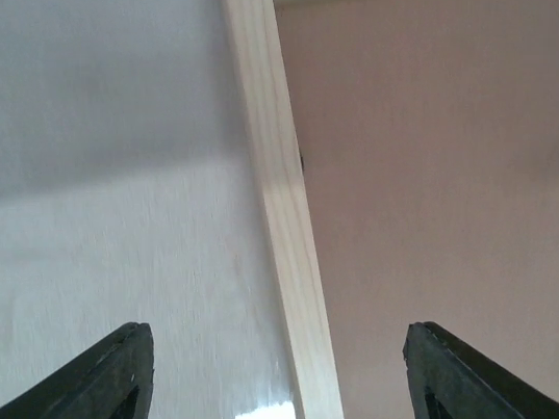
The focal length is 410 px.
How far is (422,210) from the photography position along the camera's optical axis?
168mm

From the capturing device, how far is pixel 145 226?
146 mm

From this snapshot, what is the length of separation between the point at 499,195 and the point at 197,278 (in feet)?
0.43

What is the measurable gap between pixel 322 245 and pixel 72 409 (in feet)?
0.37

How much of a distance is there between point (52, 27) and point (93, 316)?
10.1 centimetres

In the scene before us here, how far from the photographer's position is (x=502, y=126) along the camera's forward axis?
0.560 ft

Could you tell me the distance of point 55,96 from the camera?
135 millimetres

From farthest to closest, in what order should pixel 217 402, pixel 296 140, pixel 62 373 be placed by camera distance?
pixel 217 402 → pixel 296 140 → pixel 62 373

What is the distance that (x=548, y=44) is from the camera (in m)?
0.17

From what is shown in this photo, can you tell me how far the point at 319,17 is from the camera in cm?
14.8

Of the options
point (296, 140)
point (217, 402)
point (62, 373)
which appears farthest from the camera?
point (217, 402)

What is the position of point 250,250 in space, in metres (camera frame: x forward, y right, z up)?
(0.155, -0.011, -0.015)

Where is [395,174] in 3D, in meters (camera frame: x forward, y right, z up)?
(0.163, 0.046, 0.014)

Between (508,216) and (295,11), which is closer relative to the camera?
(295,11)

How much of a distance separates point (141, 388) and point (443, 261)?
0.433 ft

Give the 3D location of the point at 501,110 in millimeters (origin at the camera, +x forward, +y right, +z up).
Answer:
(170, 93, 42)

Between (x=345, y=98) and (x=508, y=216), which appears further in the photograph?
(x=508, y=216)

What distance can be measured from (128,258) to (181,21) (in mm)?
86

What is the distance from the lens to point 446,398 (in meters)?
0.07

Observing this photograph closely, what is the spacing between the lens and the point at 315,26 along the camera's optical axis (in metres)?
0.15

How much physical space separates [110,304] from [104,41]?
93 mm

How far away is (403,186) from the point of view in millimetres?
165
